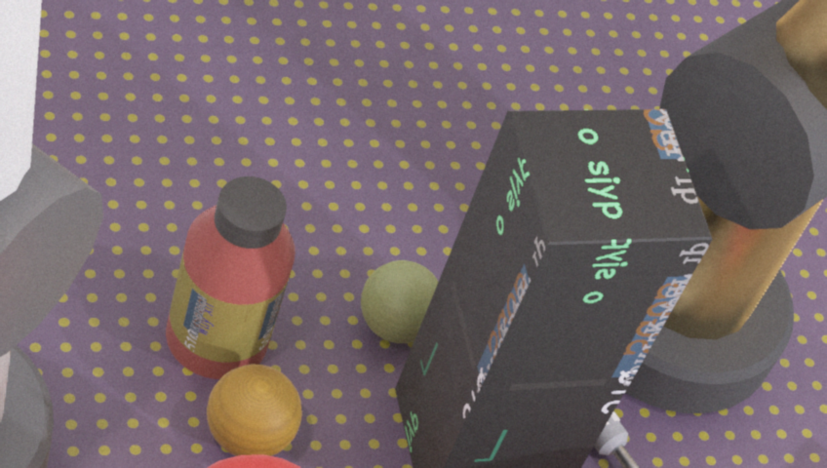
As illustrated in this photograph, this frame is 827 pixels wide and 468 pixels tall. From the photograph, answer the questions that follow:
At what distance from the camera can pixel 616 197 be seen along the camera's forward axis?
772 millimetres

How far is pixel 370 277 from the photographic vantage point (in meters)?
0.950

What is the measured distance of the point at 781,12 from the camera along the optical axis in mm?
858

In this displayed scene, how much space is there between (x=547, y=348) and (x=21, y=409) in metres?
0.229

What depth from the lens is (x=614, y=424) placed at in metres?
0.943

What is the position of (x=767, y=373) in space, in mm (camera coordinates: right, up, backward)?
(175, -69, -982)

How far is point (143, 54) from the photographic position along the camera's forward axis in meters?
1.039

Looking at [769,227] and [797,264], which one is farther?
[797,264]

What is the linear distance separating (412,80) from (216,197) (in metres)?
0.140

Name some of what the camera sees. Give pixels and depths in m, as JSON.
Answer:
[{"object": "bottle", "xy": [231, 280], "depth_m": 0.871}]

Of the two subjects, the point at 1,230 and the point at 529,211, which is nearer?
the point at 1,230

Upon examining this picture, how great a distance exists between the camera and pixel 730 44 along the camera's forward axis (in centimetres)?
83.6

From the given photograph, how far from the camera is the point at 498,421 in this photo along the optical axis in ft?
2.807

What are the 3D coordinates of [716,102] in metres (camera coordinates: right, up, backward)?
(0.129, 0.056, -0.846)

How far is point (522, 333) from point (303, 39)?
0.325m

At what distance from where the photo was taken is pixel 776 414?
991mm

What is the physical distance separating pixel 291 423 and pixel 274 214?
0.096 m

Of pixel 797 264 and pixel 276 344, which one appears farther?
pixel 797 264
